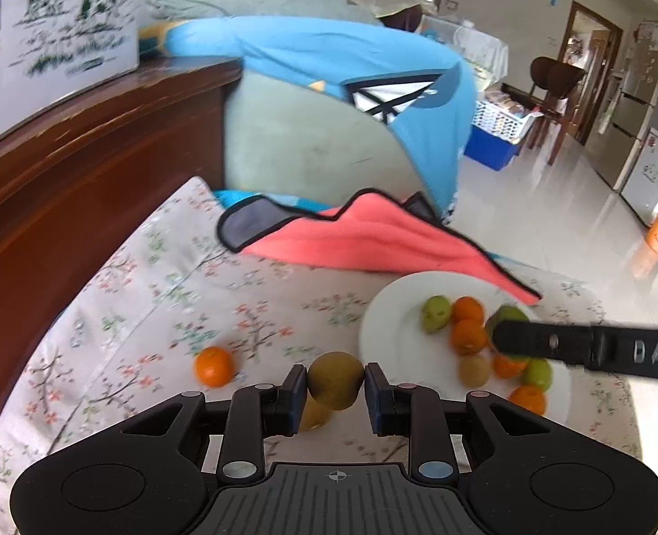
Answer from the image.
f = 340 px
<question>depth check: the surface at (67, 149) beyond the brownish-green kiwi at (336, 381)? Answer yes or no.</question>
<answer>yes</answer>
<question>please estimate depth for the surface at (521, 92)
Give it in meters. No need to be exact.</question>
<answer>Seen from the camera, the surface at (521, 92) lies at a depth of 1.93 m.</answer>
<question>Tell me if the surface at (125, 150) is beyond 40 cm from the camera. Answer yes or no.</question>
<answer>no</answer>
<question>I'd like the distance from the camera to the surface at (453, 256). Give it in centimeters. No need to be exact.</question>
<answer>In camera coordinates, the surface at (453, 256) has a depth of 35 cm.</answer>
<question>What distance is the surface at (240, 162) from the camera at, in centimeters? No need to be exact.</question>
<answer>The z-distance from the camera to the surface at (240, 162) is 45 cm.</answer>
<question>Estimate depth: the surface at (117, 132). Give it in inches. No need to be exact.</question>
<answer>The surface at (117, 132) has a depth from the camera of 9 in.</answer>
